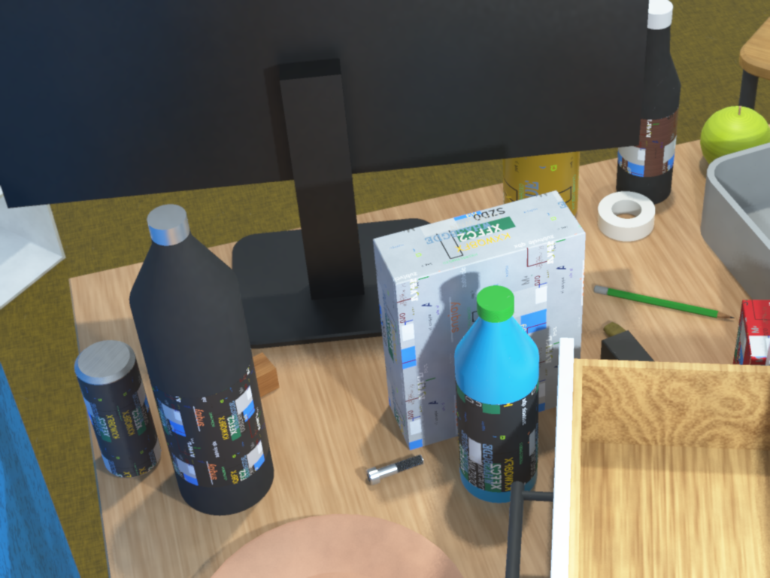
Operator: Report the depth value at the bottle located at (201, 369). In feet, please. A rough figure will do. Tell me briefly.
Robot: Looks like 4 feet.
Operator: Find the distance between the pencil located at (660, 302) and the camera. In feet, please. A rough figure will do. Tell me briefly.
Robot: About 5 feet from the camera.
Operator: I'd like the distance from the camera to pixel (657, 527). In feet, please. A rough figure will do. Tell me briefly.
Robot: Maybe 4 feet.
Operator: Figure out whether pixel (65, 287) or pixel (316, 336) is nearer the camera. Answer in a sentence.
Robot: That's pixel (316, 336).
